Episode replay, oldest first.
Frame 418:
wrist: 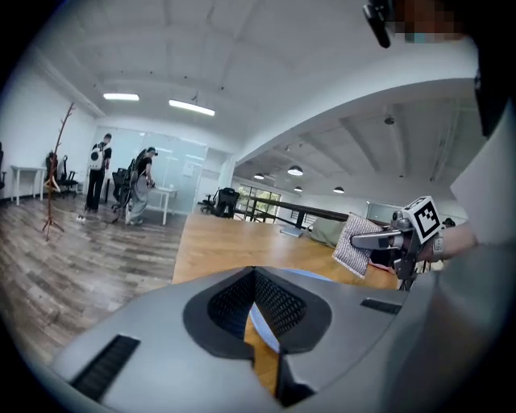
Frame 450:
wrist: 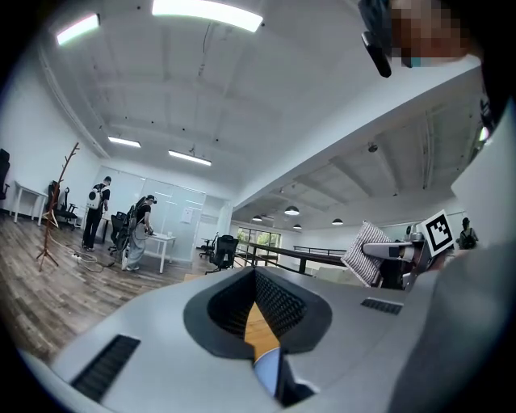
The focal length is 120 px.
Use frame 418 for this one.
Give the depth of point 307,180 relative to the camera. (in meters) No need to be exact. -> Around 6.1 metres.
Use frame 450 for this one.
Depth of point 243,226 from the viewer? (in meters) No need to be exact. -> 6.1 metres, roughly.
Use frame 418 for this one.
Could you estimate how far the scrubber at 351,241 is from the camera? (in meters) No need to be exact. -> Approximately 0.2 metres.
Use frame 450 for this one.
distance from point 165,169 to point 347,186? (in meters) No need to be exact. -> My estimate is 6.6 metres.
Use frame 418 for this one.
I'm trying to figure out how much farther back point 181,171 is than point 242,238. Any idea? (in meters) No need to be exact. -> It's 2.8 metres deeper.
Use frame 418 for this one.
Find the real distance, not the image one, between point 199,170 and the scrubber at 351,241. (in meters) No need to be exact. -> Looks like 4.1 metres.
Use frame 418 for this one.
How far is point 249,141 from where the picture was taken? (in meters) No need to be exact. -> Close to 3.4 metres.
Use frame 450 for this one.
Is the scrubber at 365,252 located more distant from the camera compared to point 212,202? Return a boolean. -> false
